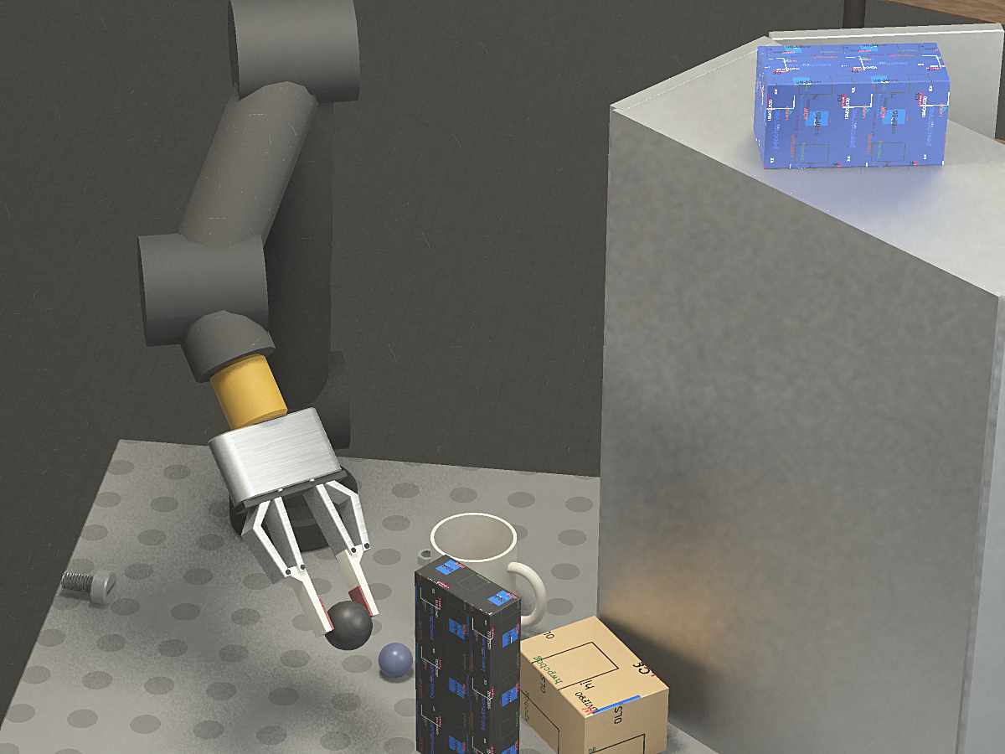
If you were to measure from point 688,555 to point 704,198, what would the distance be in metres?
0.335

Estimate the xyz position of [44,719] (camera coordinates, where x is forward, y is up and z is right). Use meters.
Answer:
(2.960, -0.291, -0.389)

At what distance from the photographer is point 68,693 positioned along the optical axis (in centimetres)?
299.1

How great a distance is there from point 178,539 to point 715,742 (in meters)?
0.566

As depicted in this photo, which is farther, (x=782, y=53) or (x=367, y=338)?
(x=367, y=338)

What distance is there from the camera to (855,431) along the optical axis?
2650 millimetres

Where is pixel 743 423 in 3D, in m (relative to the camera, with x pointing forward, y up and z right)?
(2.744, -0.037, 0.190)

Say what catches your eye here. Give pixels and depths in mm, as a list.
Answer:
- ball (349, 626): 2767 mm

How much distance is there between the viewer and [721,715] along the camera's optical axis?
2905 mm

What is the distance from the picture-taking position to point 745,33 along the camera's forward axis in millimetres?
5769

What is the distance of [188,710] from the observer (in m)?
2.973

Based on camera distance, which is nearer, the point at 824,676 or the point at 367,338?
the point at 824,676

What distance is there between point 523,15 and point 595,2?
13.1 centimetres

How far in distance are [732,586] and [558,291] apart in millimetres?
2247

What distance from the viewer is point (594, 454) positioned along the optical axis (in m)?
4.693

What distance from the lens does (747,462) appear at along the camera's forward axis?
2.758 m

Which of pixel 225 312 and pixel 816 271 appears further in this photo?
pixel 225 312

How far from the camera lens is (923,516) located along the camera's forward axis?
2.628m
